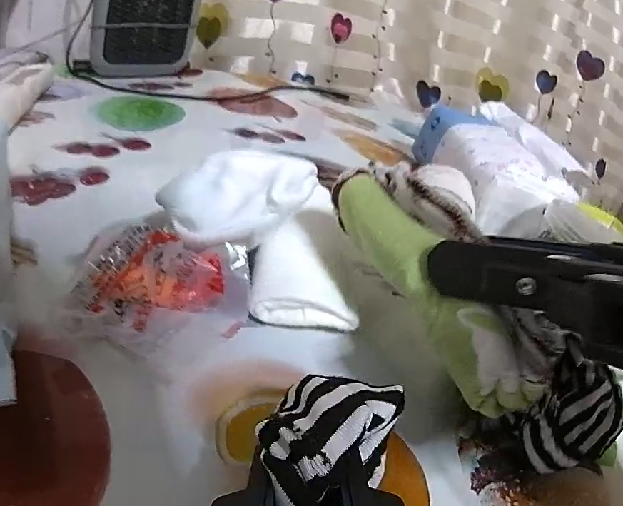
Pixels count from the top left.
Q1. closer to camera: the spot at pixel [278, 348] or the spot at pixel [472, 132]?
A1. The spot at pixel [278, 348].

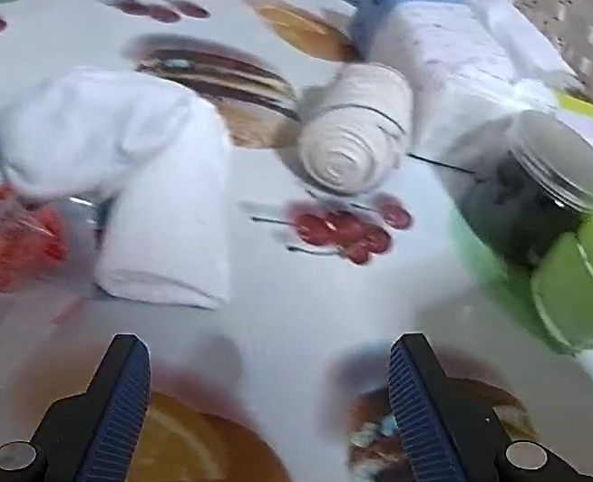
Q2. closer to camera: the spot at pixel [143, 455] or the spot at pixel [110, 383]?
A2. The spot at pixel [110, 383].

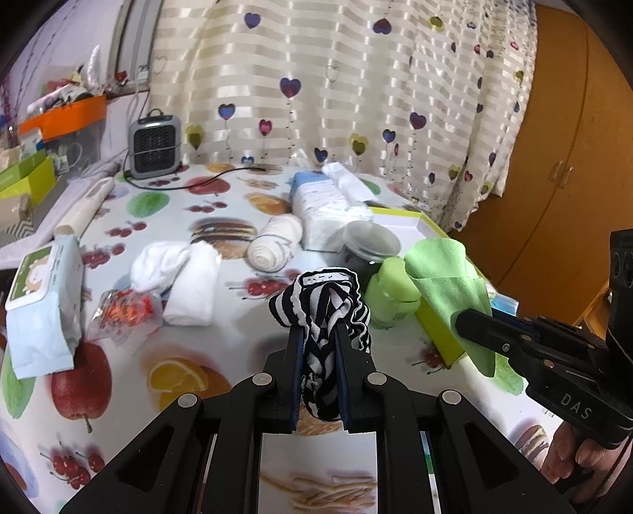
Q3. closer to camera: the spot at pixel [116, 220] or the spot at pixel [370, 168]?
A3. The spot at pixel [116, 220].

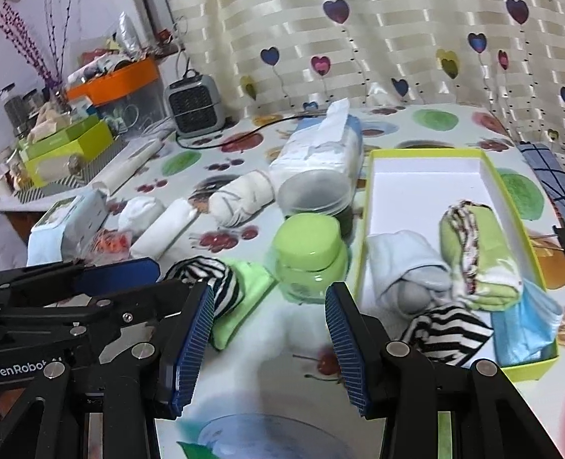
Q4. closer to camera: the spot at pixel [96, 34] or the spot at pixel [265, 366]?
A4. The spot at pixel [265, 366].

